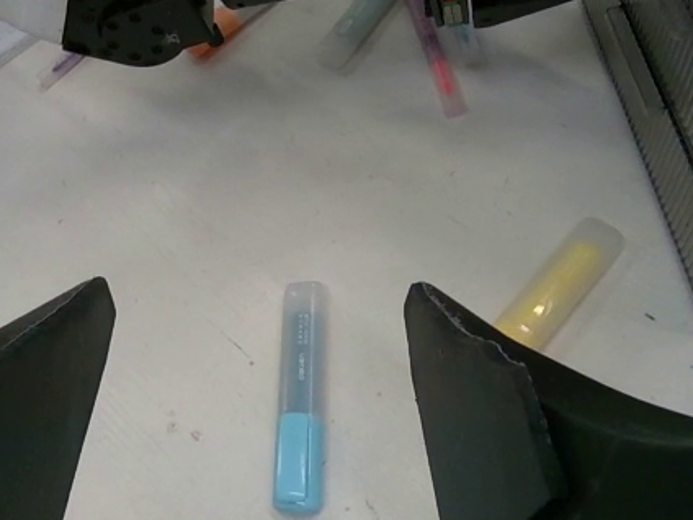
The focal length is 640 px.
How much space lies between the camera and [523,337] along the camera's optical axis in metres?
0.321

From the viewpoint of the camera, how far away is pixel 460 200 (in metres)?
0.371

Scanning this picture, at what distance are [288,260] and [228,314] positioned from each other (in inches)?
1.86

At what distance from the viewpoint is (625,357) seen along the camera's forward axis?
316mm

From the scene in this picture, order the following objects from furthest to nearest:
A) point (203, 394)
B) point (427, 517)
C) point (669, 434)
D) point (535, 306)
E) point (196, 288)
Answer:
point (196, 288) → point (203, 394) → point (535, 306) → point (427, 517) → point (669, 434)

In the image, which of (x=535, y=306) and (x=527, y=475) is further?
(x=535, y=306)

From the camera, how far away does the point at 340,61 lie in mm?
437

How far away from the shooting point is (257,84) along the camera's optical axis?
445 millimetres

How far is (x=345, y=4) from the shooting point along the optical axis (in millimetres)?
462

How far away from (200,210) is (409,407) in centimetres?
18.3

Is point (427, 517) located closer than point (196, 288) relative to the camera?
Yes

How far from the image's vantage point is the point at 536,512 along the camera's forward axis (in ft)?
0.256

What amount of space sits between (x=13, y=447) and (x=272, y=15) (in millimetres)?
436

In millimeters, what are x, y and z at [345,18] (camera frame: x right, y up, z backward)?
(-1, 168, -440)

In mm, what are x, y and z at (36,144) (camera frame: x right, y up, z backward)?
(-239, 89, -468)

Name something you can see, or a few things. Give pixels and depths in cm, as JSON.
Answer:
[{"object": "pale green marker", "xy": [353, 22], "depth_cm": 43.7}, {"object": "yellow marker", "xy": [559, 280], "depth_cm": 33.3}, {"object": "red marker", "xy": [437, 76], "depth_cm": 41.1}, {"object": "blue marker", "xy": [301, 416], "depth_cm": 31.9}]

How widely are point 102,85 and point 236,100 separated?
12.3 cm

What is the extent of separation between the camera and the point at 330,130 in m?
0.413
